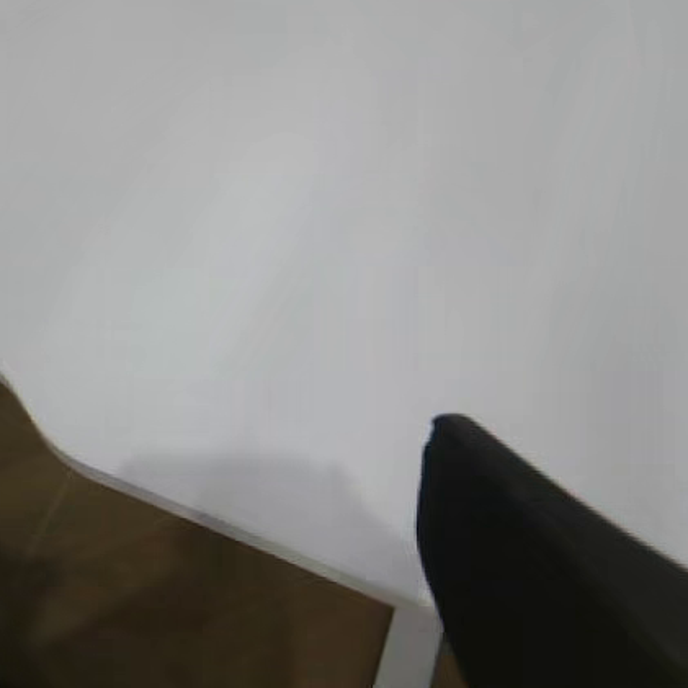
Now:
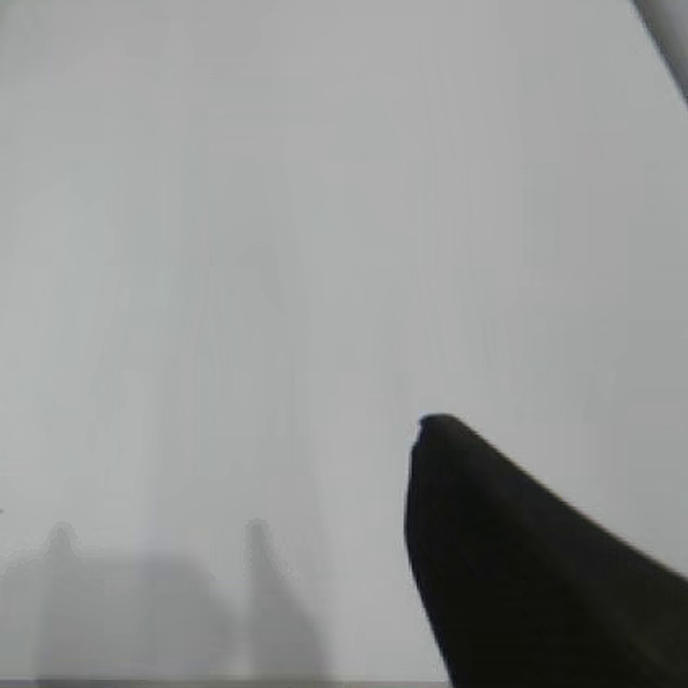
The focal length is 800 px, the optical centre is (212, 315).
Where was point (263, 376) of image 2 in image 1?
[496, 299]
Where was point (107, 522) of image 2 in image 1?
[297, 383]
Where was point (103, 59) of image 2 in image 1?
out of view
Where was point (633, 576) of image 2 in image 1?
on the gripper
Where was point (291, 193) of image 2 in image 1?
[591, 118]
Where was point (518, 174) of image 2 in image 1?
out of view
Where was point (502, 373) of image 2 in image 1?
out of view
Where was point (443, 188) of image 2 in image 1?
out of view
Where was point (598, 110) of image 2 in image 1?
out of view
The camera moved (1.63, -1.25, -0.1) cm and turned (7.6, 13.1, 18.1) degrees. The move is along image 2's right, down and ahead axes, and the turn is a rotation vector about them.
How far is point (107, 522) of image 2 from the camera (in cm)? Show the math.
Same point in image 1: (297, 383)
Lens distortion: small
With the camera's turn undone = (297, 383) rotated by (-7.6, -13.1, -18.1) degrees = (150, 489)
Parallax in x = 150 - 107 = 43 px
Pixels from centre = 150 - 212 = -62 px
Depth = (focal length · move right - pixels from centre · move ahead) / parallax = (800 · 1.63 - (-62) · (-0.1)) / 43 = (1304 - 6.2) / 43 = 1297.8 / 43 = 30.2 cm
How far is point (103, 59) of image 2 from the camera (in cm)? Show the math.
Same point in image 1: out of view, so can't triangulate
Estimated depth ≈ 46.7 cm
